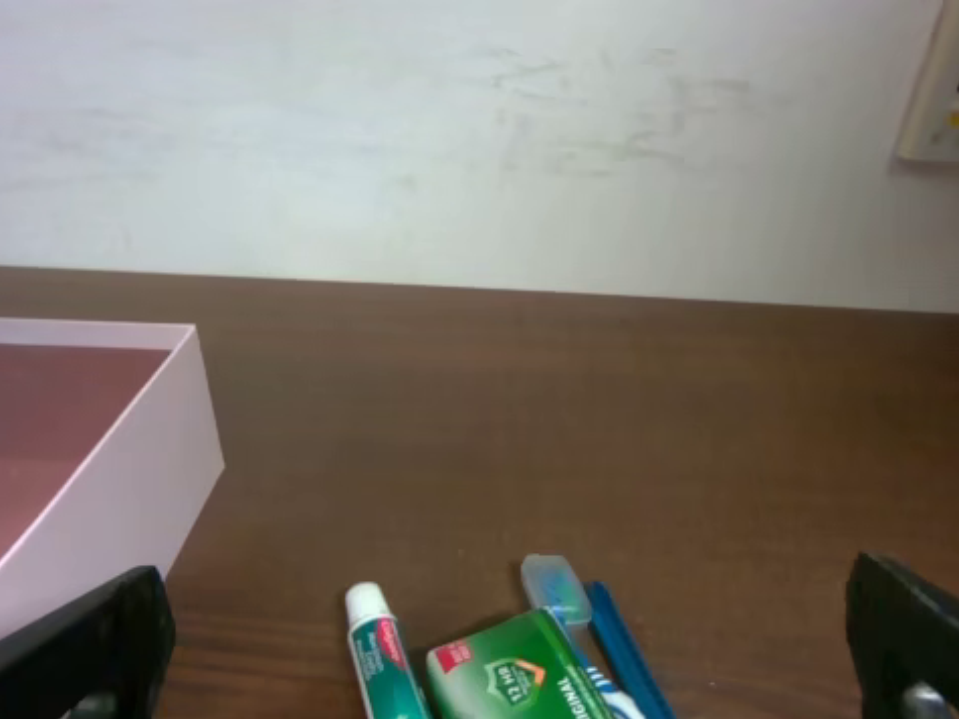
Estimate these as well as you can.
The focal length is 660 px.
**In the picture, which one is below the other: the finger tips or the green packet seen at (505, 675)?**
the green packet seen at (505, 675)

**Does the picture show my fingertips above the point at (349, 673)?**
yes

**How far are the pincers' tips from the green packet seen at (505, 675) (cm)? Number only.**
16.7

